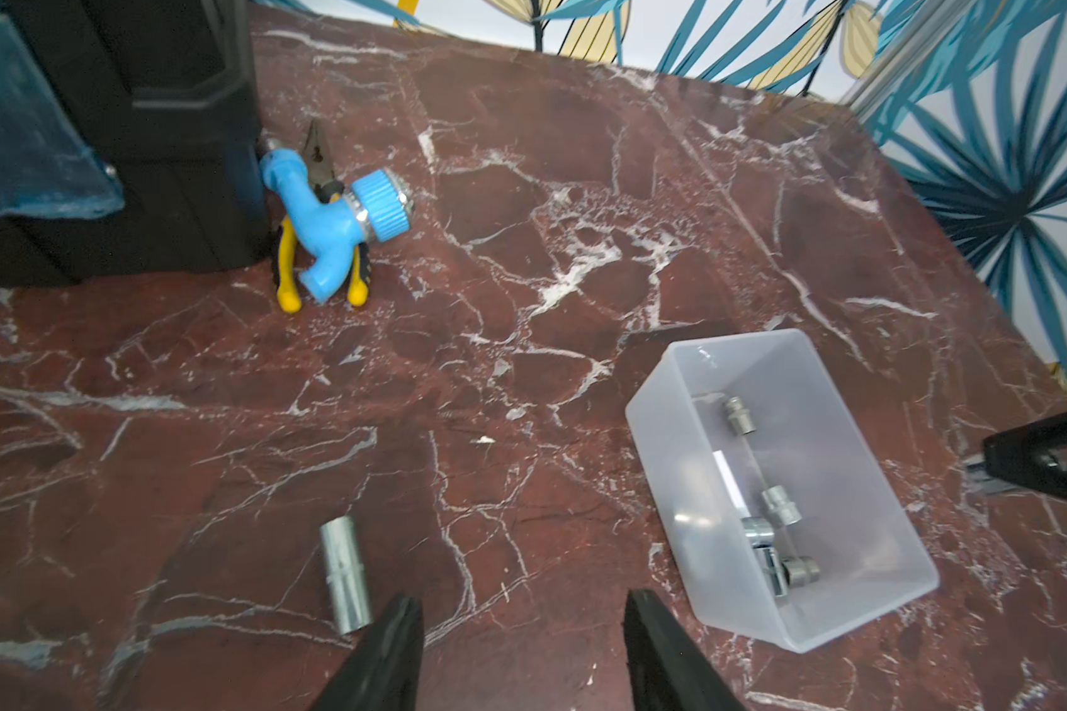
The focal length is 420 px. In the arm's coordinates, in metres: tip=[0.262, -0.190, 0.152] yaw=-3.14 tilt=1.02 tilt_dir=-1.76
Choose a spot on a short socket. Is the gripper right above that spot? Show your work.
Short socket: pixel (782, 507)
Spot straight below the gripper: (437, 618)
Error right in the picture ≈ 0.213 m
Error up in the picture ≈ 0.059 m
Picture right, in the arm's axes = (cos(yaw), sin(yaw)) = (cos(-3.14), sin(-3.14)) = (-1.000, -0.002)
Picture up, in the arm's axes = (-sin(yaw), cos(yaw)) = (0.002, -1.000)
Move = error right × picture right + error up × picture up = 0.213 × (-1.000, -0.002) + 0.059 × (0.002, -1.000) = (-0.213, -0.059) m
Goal = tip + move = (0.262, -0.190) + (-0.213, -0.059) = (0.049, -0.249) m
Distance to move = √((-0.213)² + (-0.059)²) = 0.221 m
Lined up (within 0.02 m)? 0.221 ≥ 0.02, so no
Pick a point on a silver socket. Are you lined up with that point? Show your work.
Silver socket: pixel (739, 415)
Spot straight below the gripper: (437, 618)
Error right in the picture ≈ 0.201 m
Error up in the picture ≈ 0.120 m
Picture right, in the arm's axes = (cos(yaw), sin(yaw)) = (cos(-3.14), sin(-3.14)) = (-1.000, -0.002)
Picture up, in the arm's axes = (-sin(yaw), cos(yaw)) = (0.002, -1.000)
Move = error right × picture right + error up × picture up = 0.201 × (-1.000, -0.002) + 0.120 × (0.002, -1.000) = (-0.201, -0.120) m
Goal = tip + move = (0.262, -0.190) + (-0.201, -0.120) = (0.061, -0.310) m
Distance to move = √((-0.201)² + (-0.120)²) = 0.234 m
Lined up (within 0.02 m)? 0.234 ≥ 0.02, so no
